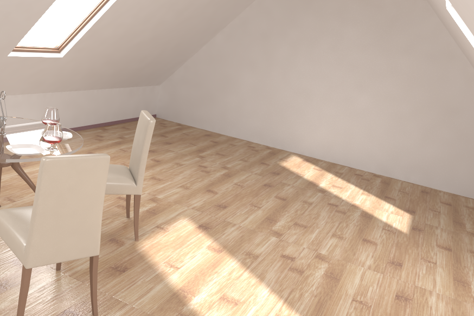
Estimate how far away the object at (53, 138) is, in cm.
333.6
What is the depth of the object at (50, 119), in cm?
381.3
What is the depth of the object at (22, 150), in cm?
320.1
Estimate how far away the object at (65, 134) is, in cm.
367.7
